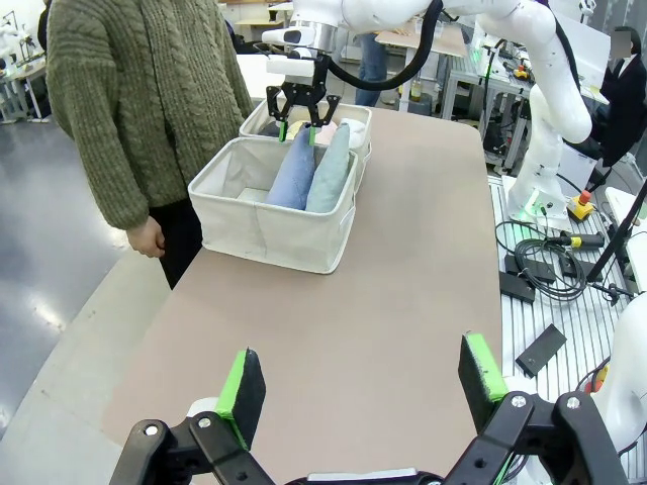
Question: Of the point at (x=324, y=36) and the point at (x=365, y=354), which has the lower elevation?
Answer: The point at (x=365, y=354).

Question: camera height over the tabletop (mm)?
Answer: 519 millimetres.

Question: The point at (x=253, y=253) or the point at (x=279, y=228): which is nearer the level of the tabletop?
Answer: The point at (x=253, y=253).

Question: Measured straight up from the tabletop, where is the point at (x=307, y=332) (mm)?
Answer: 0 millimetres.

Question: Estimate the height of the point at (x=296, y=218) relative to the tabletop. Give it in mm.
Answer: 127 millimetres.

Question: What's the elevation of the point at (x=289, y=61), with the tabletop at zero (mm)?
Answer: 339 millimetres.

